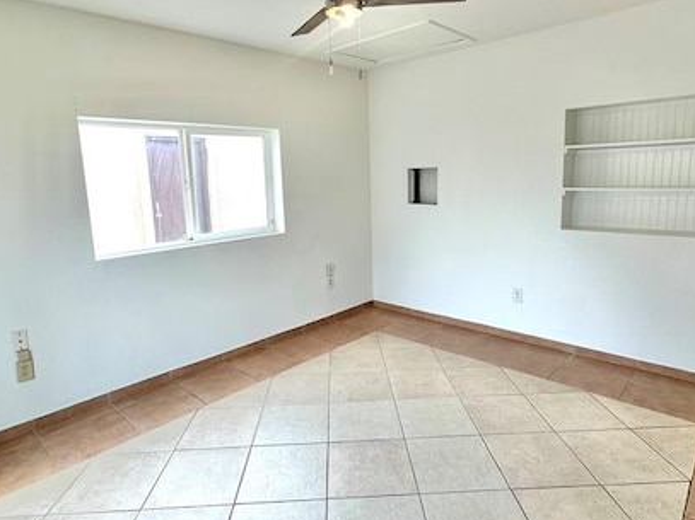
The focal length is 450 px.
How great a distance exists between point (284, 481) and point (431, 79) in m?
3.27

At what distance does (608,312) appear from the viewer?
319 cm

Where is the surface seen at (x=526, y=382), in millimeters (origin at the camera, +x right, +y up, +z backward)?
(1181, -804, -2984)

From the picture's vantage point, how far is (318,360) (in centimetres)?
344

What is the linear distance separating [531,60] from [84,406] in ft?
12.5

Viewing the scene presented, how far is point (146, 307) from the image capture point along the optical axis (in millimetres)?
2974

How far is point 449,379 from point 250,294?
1649 mm

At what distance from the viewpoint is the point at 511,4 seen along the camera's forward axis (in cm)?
263

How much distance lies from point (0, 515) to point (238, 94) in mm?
2764

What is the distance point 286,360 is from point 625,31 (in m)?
3.24

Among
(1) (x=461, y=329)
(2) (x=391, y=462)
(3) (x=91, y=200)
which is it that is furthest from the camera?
(1) (x=461, y=329)

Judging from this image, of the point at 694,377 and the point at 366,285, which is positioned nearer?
the point at 694,377

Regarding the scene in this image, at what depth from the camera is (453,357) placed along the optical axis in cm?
343

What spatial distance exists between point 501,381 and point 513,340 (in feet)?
2.63

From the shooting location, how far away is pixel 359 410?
270 cm

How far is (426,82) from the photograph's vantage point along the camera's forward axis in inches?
152

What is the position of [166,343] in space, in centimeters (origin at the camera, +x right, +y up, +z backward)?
(-125, -57, -311)

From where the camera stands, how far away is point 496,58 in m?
3.40

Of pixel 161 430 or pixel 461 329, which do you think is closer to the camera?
pixel 161 430

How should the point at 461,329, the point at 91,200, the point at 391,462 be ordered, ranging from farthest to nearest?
the point at 461,329 → the point at 91,200 → the point at 391,462

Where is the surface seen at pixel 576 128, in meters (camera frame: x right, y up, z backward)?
(1.70, 0.98, -3.30)

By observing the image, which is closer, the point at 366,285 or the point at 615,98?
the point at 615,98

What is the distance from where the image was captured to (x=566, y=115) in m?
3.17
